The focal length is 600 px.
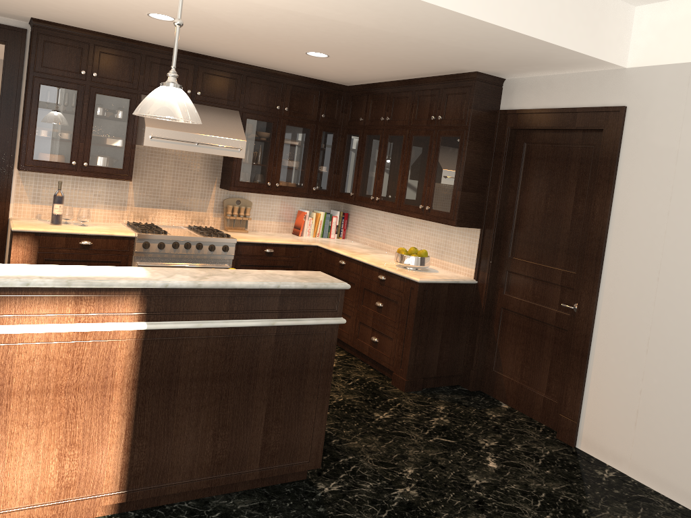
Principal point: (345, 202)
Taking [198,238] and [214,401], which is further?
[198,238]

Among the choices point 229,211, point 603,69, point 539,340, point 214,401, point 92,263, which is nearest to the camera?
point 214,401

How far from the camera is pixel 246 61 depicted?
5685 millimetres

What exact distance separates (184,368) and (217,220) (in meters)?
3.54

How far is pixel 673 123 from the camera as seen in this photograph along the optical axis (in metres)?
3.68

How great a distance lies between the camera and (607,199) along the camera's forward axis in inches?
157

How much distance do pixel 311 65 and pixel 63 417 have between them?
3743 mm

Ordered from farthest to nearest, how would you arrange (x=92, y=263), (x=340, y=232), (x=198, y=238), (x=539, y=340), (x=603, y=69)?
(x=340, y=232), (x=198, y=238), (x=92, y=263), (x=539, y=340), (x=603, y=69)

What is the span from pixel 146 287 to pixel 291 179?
3723 mm

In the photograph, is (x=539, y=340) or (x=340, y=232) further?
(x=340, y=232)

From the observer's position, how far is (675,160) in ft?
12.0

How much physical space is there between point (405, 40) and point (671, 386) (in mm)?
2708

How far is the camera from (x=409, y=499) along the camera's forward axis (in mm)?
3137

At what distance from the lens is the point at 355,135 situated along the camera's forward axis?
20.5ft

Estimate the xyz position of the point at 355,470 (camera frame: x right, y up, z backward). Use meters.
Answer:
(0.06, -1.51, -3.37)

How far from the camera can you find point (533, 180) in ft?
15.4

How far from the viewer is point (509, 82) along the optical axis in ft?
16.0

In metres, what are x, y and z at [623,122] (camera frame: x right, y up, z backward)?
(1.84, 0.53, -3.95)

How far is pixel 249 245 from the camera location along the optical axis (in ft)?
18.8

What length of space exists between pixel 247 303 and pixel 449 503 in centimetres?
154

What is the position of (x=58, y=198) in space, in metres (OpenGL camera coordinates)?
(-2.43, 0.03, -5.04)

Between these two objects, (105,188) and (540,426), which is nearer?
(540,426)

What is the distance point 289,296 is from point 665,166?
8.13ft
